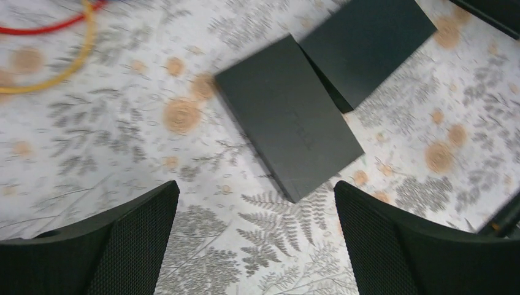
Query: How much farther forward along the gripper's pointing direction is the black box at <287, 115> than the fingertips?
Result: That'd be 12.9 cm.
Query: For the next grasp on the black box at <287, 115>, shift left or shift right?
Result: From what I can see, right.
